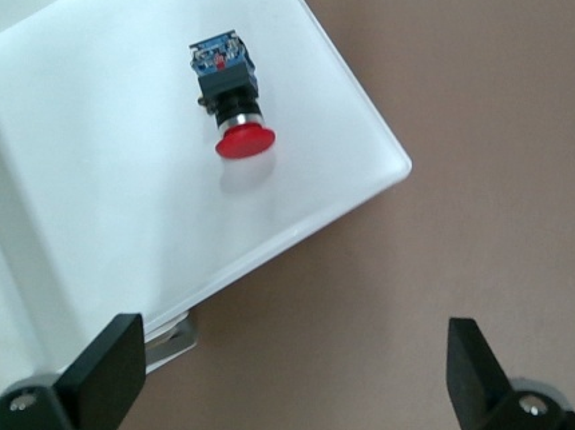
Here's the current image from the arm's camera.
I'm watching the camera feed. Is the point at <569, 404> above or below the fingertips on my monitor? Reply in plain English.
The point at <569, 404> appears below the fingertips in the picture.

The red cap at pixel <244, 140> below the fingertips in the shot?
No.

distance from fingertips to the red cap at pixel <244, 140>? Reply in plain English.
The red cap at pixel <244, 140> lies roughly 17.5 cm from the fingertips.

